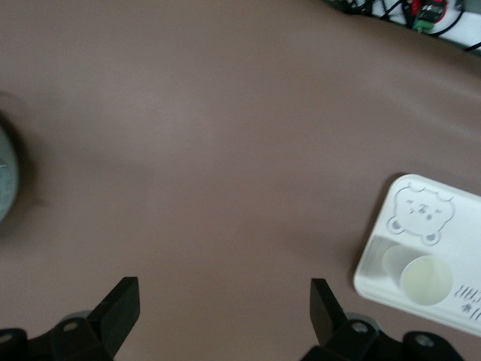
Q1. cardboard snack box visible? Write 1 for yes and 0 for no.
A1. 0

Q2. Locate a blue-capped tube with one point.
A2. I can't see the blue-capped tube here.

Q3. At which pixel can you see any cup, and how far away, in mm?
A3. (425, 279), 406 mm

